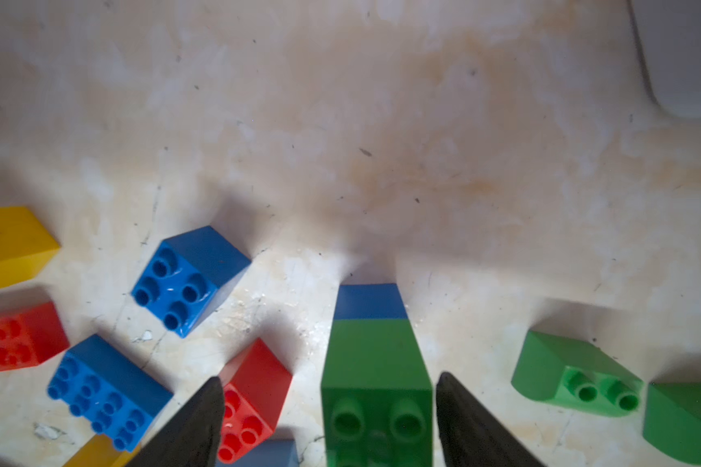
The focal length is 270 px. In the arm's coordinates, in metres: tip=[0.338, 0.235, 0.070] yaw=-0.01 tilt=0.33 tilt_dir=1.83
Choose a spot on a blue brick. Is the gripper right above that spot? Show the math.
Blue brick: at (368, 302)
Spot straight below the gripper: (326, 395)
Gap right in the image ≈ 0.016 m
Gap up in the image ≈ 0.019 m
Image right, in the arm's axes = (cos(yaw), sin(yaw)) = (cos(-0.01), sin(-0.01)) = (1.000, -0.010)
Image up, in the arm's axes = (-sin(yaw), cos(yaw)) = (0.010, 1.000)
Move = gap right * image right + gap up * image up = 0.016 * (1.000, -0.010) + 0.019 * (0.010, 1.000) = (0.016, 0.019) m
Target = tip + move = (0.338, 0.235) + (0.016, 0.019) = (0.354, 0.254) m
Length of the move = sqrt(0.016^2 + 0.019^2) = 0.025 m
Lined up (within 0.02 m)? 0.025 >= 0.02, so no
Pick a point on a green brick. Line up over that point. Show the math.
Green brick: at (375, 367)
Spot straight below the gripper: (326, 395)
Gap right in the image ≈ 0.016 m
Gap up in the image ≈ 0.017 m
Image right, in the arm's axes = (cos(yaw), sin(yaw)) = (cos(-0.01), sin(-0.01)) = (1.000, -0.010)
Image up, in the arm's axes = (-sin(yaw), cos(yaw)) = (0.010, 1.000)
Move = gap right * image right + gap up * image up = 0.016 * (1.000, -0.010) + 0.017 * (0.010, 1.000) = (0.016, 0.017) m
Target = tip + move = (0.338, 0.235) + (0.016, 0.017) = (0.354, 0.252) m
Length of the move = sqrt(0.016^2 + 0.017^2) = 0.023 m
Lined up to begin with (within 0.02 m)? 0.023 >= 0.02, so no
